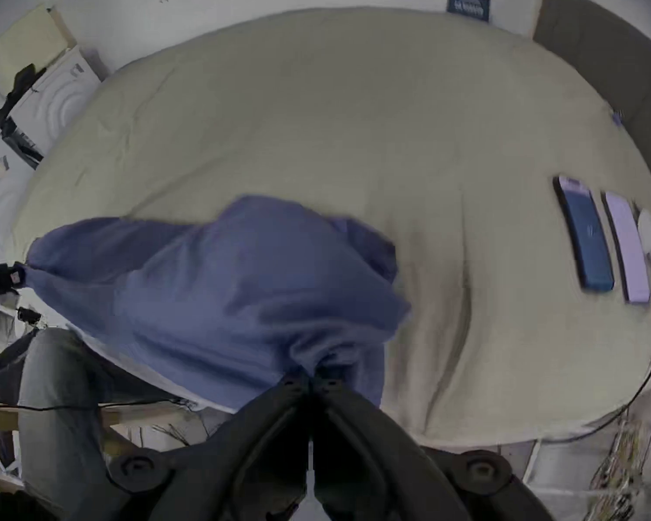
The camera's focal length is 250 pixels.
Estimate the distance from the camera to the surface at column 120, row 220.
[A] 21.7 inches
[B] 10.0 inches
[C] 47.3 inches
[B]
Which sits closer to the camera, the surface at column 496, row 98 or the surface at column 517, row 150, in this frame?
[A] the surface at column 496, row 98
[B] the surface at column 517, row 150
[B]
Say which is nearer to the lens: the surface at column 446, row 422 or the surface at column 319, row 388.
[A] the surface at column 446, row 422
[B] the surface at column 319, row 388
[B]
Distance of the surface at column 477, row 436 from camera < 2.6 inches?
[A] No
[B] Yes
[A]
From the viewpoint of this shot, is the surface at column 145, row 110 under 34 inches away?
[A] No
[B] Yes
[B]
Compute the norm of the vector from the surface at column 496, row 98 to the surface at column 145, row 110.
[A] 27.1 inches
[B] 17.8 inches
[A]
